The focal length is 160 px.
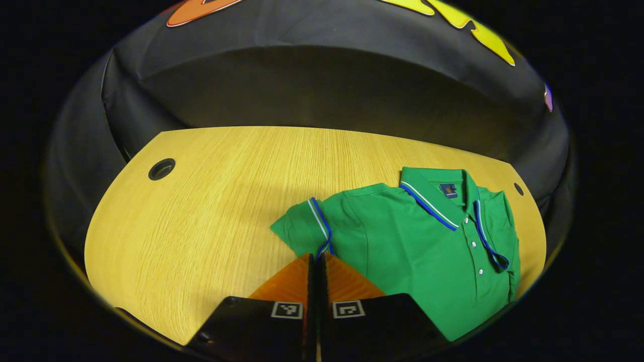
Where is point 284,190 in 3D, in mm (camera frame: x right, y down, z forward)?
(-42, 10, 182)

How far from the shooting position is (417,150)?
0.25 m

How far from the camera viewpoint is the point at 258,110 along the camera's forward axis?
0.23m

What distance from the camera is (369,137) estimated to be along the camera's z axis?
0.26 meters

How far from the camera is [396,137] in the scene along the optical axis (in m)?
0.27

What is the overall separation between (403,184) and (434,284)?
155 millimetres

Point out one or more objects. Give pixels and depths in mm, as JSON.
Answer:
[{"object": "sleeve", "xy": [302, 233], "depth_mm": 152}]

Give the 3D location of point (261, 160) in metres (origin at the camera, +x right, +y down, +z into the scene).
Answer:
(-0.082, -0.036, 0.209)

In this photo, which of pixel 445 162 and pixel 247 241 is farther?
pixel 445 162

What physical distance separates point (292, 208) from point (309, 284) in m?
0.09

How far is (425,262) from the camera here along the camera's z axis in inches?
5.12

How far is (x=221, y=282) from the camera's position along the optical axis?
0.11 meters

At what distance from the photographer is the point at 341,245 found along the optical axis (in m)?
0.15

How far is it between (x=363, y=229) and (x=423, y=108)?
0.772 feet

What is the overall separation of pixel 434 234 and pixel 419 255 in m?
0.04

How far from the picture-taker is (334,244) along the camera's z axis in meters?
0.15

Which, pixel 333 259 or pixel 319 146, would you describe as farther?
pixel 319 146
